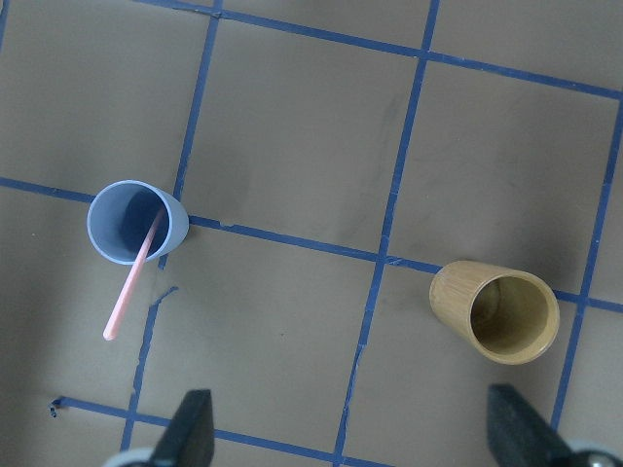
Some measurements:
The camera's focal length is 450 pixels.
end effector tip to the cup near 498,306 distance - 39.7 cm
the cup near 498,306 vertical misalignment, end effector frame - down: 5.6 cm
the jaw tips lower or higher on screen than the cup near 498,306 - lower
